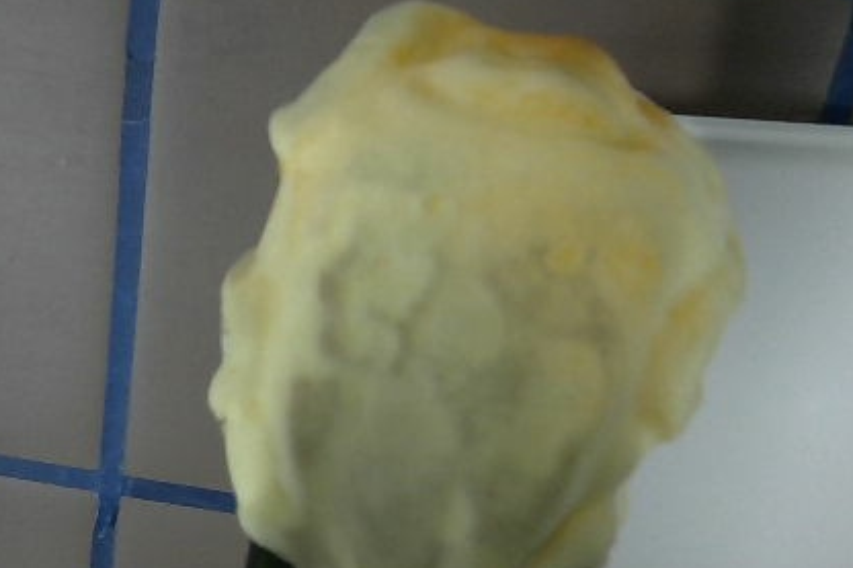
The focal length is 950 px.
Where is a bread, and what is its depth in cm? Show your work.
Pixel: (476, 361)
Edge pixels: (222, 320), (653, 447)
Apparent span = √((653 - 222)² + (447 - 320)²) = 449 px
Physical span ≈ 6.4 cm
Depth = focal length × physical span / apparent span = 950 × 6.4 / 449 = 13.5 cm
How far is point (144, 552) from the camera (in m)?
0.404
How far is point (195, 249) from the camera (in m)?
0.355
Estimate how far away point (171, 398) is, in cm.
37.7
